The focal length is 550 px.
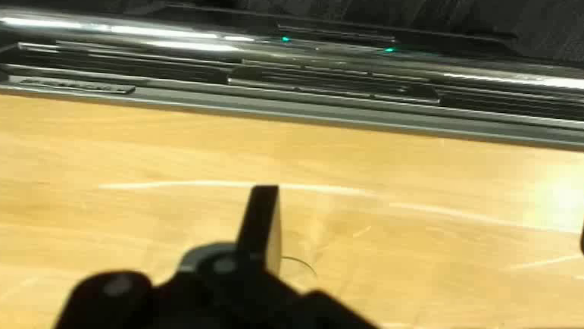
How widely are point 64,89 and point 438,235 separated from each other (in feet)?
1.11

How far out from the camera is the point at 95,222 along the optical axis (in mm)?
505

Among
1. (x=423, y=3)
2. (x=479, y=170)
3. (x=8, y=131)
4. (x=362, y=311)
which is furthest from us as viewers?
(x=423, y=3)

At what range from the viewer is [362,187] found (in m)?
0.47

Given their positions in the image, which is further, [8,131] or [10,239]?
[10,239]

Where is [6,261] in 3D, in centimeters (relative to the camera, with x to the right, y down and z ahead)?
(-25.8, 8.8, 52.9)

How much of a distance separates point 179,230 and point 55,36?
7.45 inches

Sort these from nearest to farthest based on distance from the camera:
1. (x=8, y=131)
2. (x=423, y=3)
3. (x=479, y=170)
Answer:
(x=479, y=170)
(x=8, y=131)
(x=423, y=3)

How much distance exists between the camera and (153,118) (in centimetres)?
46.4

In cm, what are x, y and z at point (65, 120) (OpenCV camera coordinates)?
(-18.3, -3.5, 47.3)

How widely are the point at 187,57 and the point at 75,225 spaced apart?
0.18 meters

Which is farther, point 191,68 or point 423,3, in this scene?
point 423,3

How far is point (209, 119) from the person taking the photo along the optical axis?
1.505 ft

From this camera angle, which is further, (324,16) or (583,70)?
(324,16)

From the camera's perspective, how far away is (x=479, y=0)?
4.085 ft

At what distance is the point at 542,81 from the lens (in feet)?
1.50

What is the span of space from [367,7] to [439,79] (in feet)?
2.82

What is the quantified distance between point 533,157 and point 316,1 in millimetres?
933

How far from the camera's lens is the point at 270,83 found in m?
0.47

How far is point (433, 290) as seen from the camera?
49.9cm

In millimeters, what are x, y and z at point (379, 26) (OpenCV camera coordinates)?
(207, -323, 1291)

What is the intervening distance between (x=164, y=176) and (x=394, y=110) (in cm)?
20.3

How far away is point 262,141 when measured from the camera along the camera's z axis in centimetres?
46.1
